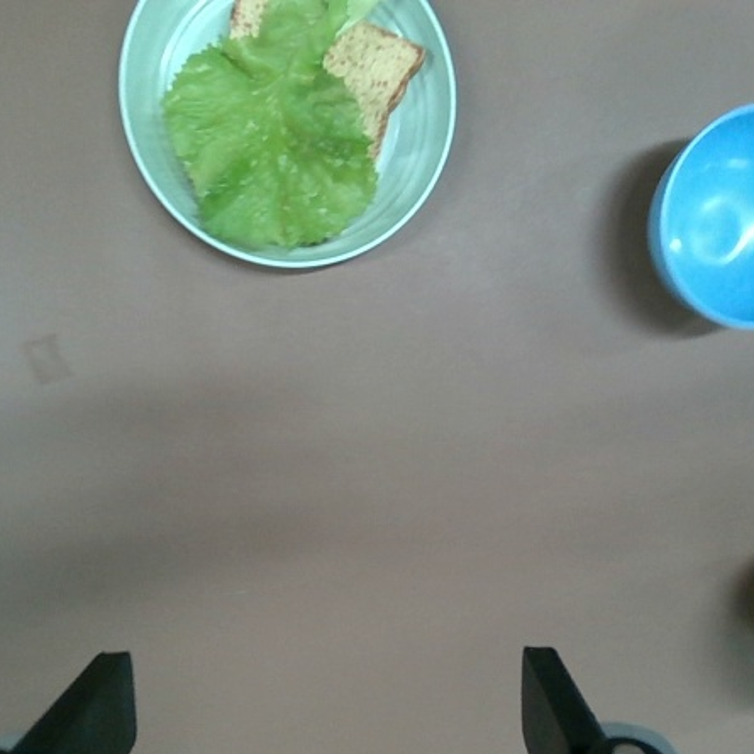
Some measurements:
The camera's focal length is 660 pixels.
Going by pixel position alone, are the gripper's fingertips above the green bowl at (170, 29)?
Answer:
No.
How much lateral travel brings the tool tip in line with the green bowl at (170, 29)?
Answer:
Left: 11.1 cm.
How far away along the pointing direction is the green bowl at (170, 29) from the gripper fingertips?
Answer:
About 24.7 cm.
